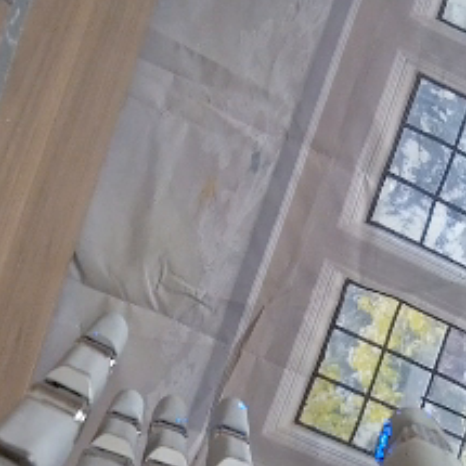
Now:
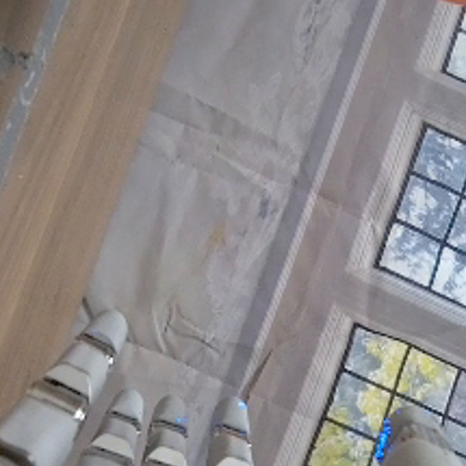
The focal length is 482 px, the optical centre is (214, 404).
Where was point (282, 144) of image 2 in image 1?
[274, 94]
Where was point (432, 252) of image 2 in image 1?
[424, 207]
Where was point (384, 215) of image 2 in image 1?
[377, 168]
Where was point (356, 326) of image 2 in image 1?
[348, 282]
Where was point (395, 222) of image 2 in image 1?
[388, 176]
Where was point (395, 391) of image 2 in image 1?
[386, 347]
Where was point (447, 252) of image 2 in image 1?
[439, 207]
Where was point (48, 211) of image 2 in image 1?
[37, 159]
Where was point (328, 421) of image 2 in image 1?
[319, 377]
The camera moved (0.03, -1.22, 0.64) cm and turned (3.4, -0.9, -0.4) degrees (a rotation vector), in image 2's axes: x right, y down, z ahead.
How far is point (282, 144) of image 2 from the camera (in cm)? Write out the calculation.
In image 1: (274, 94)
Lens distortion: small, but non-square pixels can throw off triangulation
Depth ≈ 54.2 cm
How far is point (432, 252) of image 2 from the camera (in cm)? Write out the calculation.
In image 1: (424, 207)
Lens distortion: small, but non-square pixels can throw off triangulation
Depth ≈ 55.1 cm
